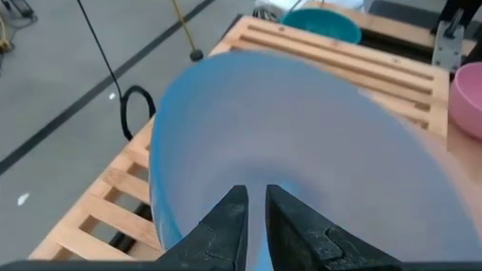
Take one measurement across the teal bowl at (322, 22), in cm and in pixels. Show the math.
Real size ~ 14.4 cm
Opposite edges: (289, 12), (360, 32)
Size in the image = sqrt((360 - 289)**2 + (32 - 12)**2) = 74 px
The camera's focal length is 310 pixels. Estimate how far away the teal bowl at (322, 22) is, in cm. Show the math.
Depth = focal length * real size / size in the image = 310 * 14.4 / 74 = 60.3 cm
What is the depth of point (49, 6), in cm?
235.5
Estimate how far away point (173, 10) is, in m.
2.306
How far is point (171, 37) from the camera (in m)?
2.090
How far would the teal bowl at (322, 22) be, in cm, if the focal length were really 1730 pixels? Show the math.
Depth = focal length * real size / size in the image = 1730 * 14.4 / 74 = 336.6 cm
